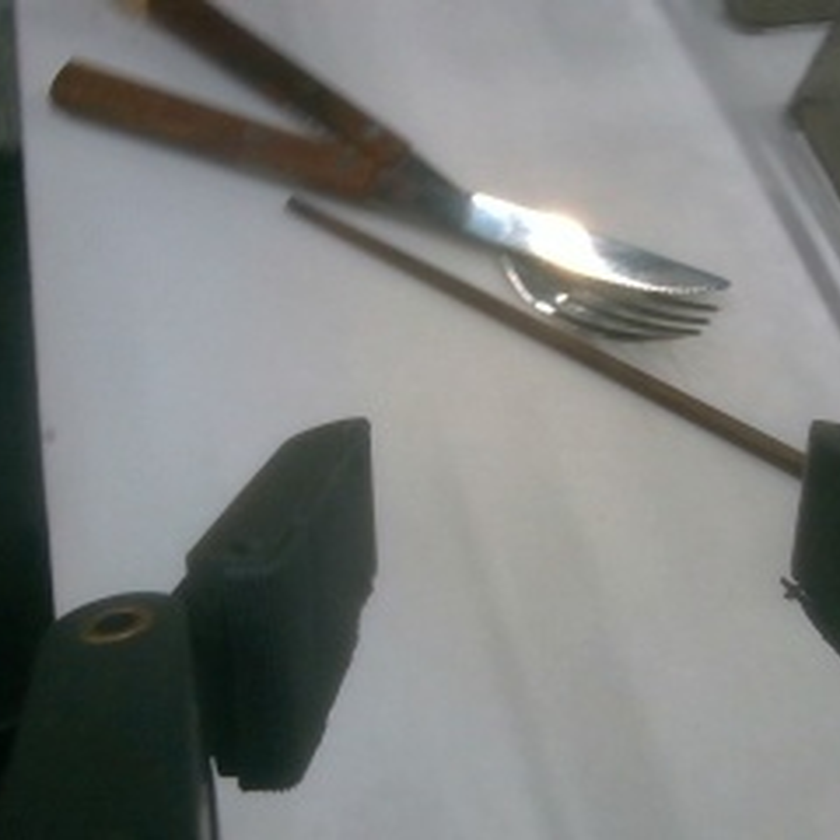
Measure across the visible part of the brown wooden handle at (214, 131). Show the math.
Physical size ≈ 10.0 cm
Edges: (53, 80), (373, 182)
Size in the image = √((373 - 53)² + (182 - 80)²) = 336 px
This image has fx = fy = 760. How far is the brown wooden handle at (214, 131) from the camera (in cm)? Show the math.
Distance = focal length · physical size / size in the image = 760 · 10.0 / 336 = 22.6 cm
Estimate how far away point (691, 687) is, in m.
0.18
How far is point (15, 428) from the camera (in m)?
0.25
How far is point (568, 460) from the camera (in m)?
0.20
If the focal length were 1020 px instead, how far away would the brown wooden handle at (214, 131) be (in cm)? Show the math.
Distance = focal length · physical size / size in the image = 1020 · 10.0 / 336 = 30.4 cm
